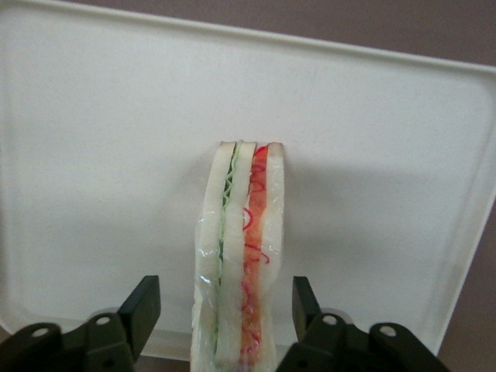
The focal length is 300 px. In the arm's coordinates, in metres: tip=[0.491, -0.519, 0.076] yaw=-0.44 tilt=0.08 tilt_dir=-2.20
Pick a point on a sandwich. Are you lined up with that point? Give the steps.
Sandwich: pixel (241, 256)
Spot straight below the gripper: (227, 286)
Error right in the picture ≈ 0.008 m
Error up in the picture ≈ 0.018 m
Picture right, in the arm's axes = (cos(yaw), sin(yaw)) = (cos(-0.44), sin(-0.44)) = (0.905, -0.426)
Picture up, in the arm's axes = (-sin(yaw), cos(yaw)) = (0.426, 0.905)
Move = error right × picture right + error up × picture up = 0.008 × (0.905, -0.426) + 0.018 × (0.426, 0.905) = (0.015, 0.013) m
Goal = tip + move = (0.491, -0.519) + (0.015, 0.013) = (0.506, -0.506) m
Length of the move = √(0.015² + 0.013²) = 0.01985 m
Lined up (within 0.02 m)? 0.01985 < 0.02, so yes
